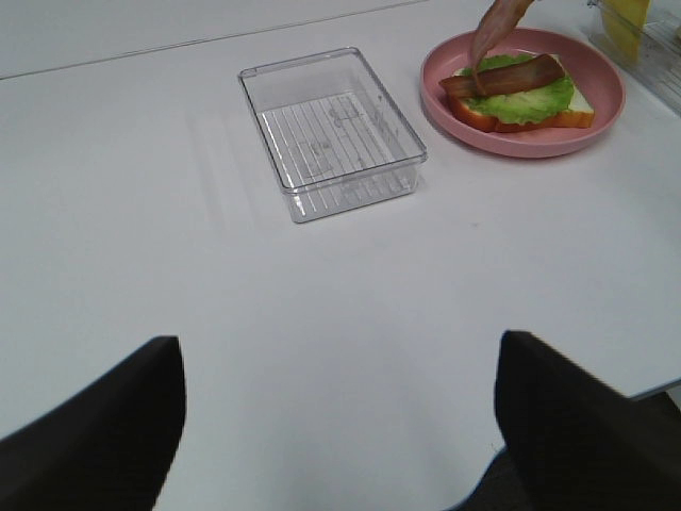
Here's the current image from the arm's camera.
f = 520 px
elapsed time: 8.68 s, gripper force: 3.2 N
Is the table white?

Yes, the table is white.

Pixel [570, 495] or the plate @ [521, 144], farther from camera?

The plate @ [521, 144].

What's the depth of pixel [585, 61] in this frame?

Roughly 23 inches.

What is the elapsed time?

The elapsed time is 8.68 s.

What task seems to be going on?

Assembling a sandwich

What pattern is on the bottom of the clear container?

The bottom of the clear container has a pattern of parallel slots.

